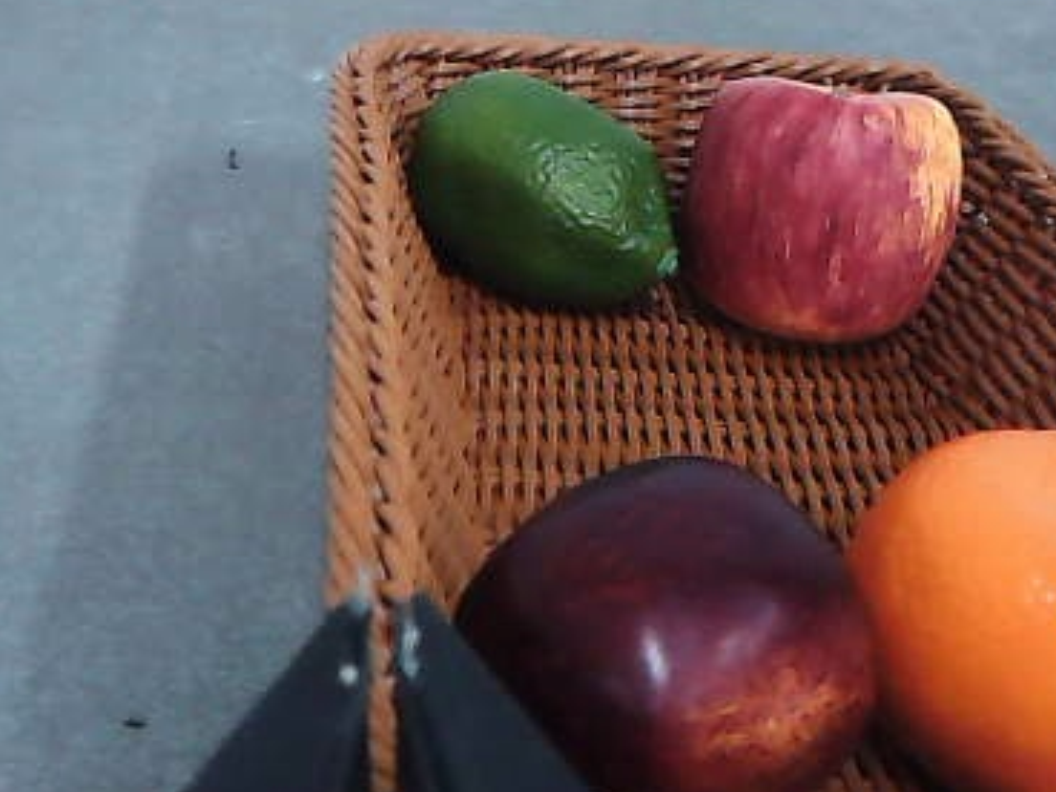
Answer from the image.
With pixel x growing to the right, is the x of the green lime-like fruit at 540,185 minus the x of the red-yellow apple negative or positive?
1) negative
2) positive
1)
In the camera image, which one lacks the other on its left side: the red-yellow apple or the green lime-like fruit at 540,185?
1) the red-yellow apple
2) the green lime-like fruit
2)
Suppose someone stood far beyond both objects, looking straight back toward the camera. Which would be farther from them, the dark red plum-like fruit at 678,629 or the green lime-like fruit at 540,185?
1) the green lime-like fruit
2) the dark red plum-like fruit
2)
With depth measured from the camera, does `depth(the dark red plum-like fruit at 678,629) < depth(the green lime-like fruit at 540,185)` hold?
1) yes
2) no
1)
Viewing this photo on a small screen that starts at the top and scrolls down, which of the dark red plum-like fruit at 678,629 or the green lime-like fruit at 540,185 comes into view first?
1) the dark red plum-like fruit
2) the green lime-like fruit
2)
